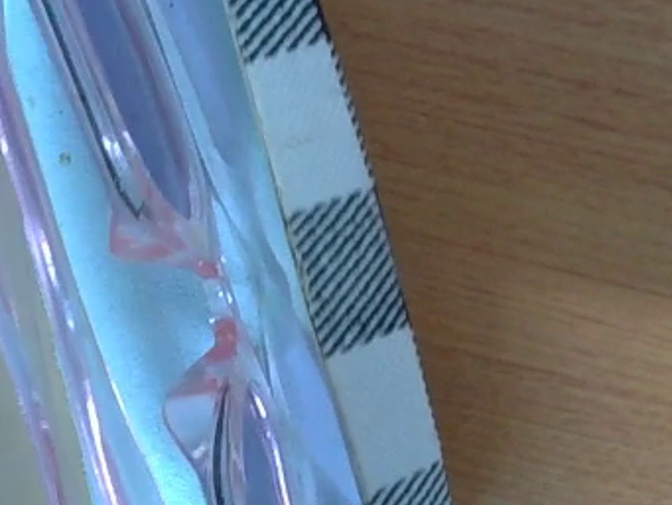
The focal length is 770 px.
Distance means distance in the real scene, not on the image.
Calculate the distance from point 383,202 to point 570,127. Round it. Tell me briefly.
Just about 3 centimeters.
What's the depth to point 42,387? Round it. Tell me briefly.
The depth is 14 centimeters.
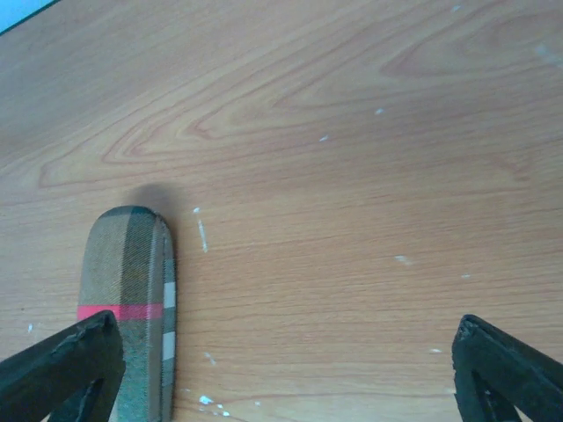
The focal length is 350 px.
Calculate the distance from point 89,398 to point 538,69. Round it. Tell me briefly.
Just about 22 centimeters.
What's the depth to point 361,158? Round it. Tell me briefly.
The depth is 20 centimeters.
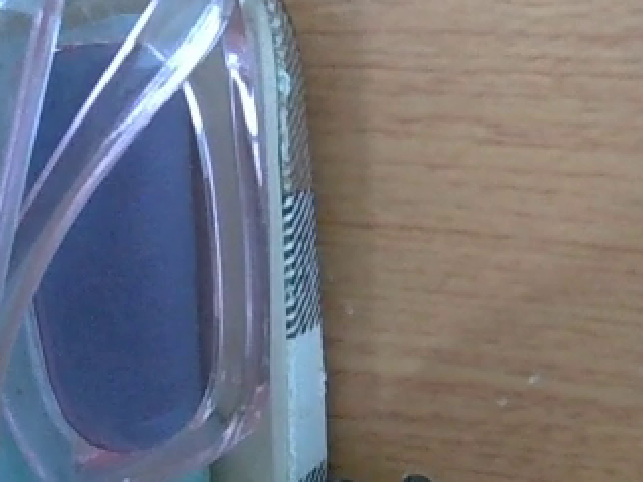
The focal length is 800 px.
Calculate the distance from point 17,237 to point 528,197. Round it. Tell me briefly.
Just about 6 centimeters.
What's the depth to point 145,355? Round it. Tell me briefly.
The depth is 9 centimeters.
